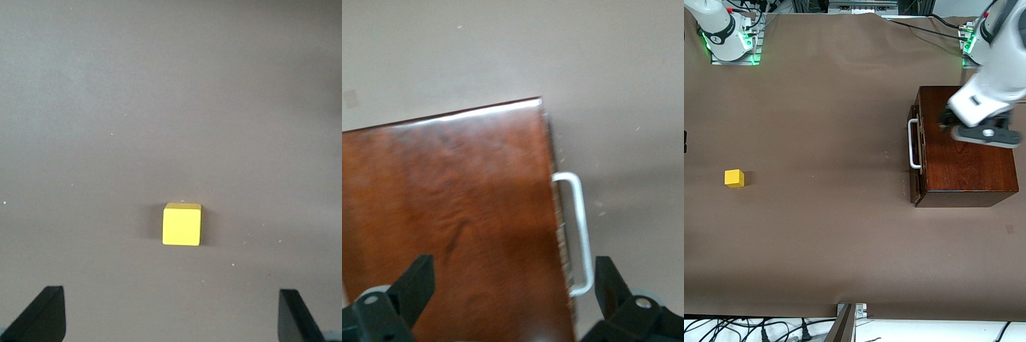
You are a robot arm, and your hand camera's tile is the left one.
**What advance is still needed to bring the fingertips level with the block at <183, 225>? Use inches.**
Roughly 12.6 in.

